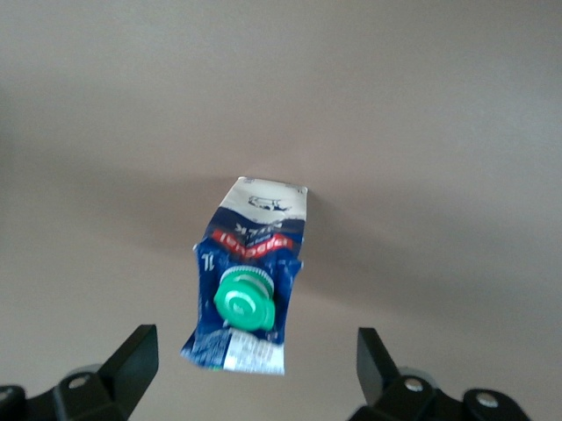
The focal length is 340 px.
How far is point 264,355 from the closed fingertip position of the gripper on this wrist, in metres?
0.040

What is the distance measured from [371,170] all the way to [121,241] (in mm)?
289

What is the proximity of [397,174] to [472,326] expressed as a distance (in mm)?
206

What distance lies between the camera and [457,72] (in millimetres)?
313

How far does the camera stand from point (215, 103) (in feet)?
1.104

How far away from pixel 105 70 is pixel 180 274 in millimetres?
229

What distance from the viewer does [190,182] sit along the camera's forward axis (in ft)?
1.191

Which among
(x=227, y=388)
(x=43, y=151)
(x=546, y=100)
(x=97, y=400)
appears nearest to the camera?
(x=97, y=400)

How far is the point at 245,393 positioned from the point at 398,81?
1.364 ft

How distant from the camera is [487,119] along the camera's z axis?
0.324 m

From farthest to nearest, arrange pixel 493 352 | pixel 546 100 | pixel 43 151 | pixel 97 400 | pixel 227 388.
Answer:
1. pixel 227 388
2. pixel 493 352
3. pixel 43 151
4. pixel 546 100
5. pixel 97 400

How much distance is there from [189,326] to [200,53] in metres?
0.311

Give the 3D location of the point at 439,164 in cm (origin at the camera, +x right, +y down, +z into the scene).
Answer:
(15.7, -4.8, 34.0)

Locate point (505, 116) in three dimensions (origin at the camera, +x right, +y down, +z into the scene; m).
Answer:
(0.212, -0.092, 0.322)

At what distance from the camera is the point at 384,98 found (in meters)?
0.325

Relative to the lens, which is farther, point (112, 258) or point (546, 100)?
point (112, 258)

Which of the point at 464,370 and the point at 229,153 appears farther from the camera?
the point at 464,370

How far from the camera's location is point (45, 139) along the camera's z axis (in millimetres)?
359

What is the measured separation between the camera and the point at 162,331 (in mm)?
424

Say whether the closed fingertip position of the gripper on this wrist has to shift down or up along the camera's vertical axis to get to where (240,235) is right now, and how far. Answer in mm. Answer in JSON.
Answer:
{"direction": "up", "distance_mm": 44}

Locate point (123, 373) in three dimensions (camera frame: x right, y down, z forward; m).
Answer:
(-0.055, 0.056, 0.117)

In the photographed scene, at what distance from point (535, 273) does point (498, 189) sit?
10.9 centimetres

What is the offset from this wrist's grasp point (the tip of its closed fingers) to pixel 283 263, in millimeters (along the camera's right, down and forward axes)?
(11, -30, 33)

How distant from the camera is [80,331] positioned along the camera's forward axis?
1.421ft

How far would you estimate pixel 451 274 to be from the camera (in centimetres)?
37.5

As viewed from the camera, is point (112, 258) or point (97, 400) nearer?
point (97, 400)

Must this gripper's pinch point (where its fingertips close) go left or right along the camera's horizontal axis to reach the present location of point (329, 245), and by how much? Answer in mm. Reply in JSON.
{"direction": "right", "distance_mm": 62}
